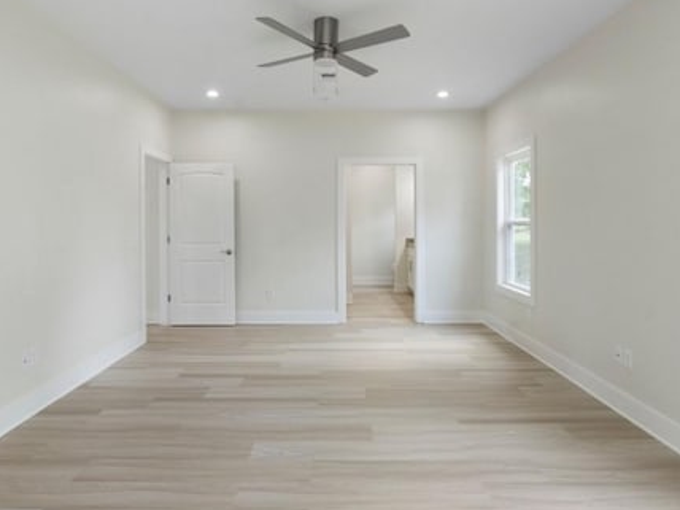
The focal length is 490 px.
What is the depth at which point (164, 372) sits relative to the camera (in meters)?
4.10

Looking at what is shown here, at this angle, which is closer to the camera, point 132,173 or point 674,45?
point 674,45

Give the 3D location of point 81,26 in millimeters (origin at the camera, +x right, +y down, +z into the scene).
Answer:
(-1788, -1585, 3265)

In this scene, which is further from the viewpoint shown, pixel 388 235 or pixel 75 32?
pixel 388 235

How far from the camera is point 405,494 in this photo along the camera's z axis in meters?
2.31

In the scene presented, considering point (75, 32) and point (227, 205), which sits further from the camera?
point (227, 205)

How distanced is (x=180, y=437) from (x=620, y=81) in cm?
347

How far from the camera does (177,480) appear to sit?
95.0 inches

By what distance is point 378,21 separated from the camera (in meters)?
3.22

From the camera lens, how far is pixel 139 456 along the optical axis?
8.67 ft

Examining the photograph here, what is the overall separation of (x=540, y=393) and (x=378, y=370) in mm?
1234

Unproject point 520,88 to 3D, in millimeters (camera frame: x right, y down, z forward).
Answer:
(1766, -1646, 4790)

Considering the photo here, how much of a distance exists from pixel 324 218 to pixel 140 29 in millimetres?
3106

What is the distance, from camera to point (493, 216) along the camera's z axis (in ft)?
18.7

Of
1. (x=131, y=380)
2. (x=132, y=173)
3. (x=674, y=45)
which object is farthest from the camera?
(x=132, y=173)

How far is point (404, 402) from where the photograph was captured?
11.3 feet

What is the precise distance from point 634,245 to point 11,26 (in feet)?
13.1

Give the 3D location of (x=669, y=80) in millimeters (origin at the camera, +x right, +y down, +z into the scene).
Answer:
(1787, -954, 2667)

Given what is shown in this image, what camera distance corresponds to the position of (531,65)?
4246 millimetres

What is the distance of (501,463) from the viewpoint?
103 inches

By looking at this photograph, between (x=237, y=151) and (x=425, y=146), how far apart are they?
227 centimetres

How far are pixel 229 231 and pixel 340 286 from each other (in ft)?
4.89

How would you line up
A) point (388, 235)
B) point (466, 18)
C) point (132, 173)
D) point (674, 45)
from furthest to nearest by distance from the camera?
point (388, 235) > point (132, 173) > point (466, 18) > point (674, 45)
